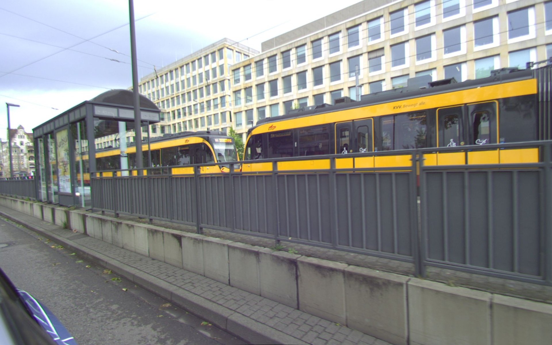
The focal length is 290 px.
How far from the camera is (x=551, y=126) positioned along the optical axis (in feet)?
24.4

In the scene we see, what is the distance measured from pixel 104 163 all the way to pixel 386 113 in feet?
98.3

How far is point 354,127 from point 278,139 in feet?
11.9

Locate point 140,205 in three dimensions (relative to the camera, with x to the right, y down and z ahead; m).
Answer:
(-2.33, 0.60, 5.10)

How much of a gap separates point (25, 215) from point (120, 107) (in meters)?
7.27

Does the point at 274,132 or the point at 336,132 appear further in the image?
the point at 274,132

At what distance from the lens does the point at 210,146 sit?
1667 cm

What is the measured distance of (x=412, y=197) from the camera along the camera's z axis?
2.19 metres

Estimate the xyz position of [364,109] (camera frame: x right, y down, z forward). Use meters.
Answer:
(3.38, -2.20, 10.41)

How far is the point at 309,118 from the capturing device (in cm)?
1192

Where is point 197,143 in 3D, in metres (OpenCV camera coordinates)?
(-4.49, -1.64, 17.25)

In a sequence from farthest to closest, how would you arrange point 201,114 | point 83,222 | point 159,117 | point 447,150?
point 201,114 > point 447,150 > point 159,117 > point 83,222

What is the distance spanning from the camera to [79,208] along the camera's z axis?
7703mm

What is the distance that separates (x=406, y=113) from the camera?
9.58m

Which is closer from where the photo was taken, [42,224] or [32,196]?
[42,224]

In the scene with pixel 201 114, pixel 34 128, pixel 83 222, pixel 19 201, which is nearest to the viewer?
pixel 83 222

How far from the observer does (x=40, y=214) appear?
30.7ft

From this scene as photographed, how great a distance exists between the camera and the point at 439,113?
29.2ft

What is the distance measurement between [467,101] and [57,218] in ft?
40.0

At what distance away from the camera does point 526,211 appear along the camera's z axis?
178cm

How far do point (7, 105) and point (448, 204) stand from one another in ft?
64.0

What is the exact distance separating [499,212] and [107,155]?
28891mm

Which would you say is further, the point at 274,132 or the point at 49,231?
the point at 274,132
